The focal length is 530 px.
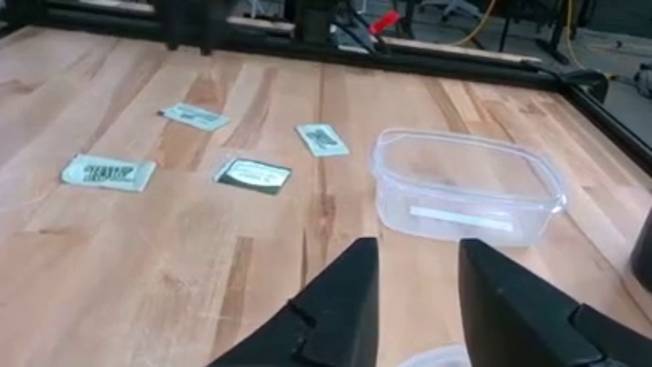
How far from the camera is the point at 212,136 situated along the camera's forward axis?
49.0cm

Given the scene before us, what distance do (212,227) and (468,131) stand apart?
32.0cm

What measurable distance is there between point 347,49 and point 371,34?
6.4 centimetres

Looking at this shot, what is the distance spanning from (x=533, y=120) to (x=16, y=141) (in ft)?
1.749

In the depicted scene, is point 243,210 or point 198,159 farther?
point 198,159

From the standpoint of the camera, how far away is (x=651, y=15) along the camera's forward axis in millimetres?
4074

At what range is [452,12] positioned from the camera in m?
4.383

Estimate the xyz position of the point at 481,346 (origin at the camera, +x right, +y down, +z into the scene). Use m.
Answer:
(0.027, 0.028, 0.089)

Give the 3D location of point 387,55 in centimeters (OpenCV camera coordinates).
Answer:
(8.7, -17.9, 73.3)

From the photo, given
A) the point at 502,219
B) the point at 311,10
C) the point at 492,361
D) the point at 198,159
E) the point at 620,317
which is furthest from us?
the point at 311,10

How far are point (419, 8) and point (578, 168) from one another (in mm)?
4254

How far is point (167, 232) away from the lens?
14.14 inches

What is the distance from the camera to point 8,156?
1.387 feet

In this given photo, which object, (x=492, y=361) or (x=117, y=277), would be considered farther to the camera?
(x=117, y=277)

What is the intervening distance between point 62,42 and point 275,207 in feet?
1.407

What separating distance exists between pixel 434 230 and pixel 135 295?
200 mm

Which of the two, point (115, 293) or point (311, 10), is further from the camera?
point (311, 10)

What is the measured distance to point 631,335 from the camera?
6.4 centimetres

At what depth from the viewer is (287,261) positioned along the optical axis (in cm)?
34.6

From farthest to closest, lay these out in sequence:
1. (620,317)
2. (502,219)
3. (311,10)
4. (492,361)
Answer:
(311,10) > (502,219) > (620,317) > (492,361)

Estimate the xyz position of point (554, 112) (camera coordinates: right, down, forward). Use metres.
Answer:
(0.300, -0.094, 0.666)

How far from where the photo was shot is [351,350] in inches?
2.52

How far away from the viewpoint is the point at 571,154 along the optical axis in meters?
0.549
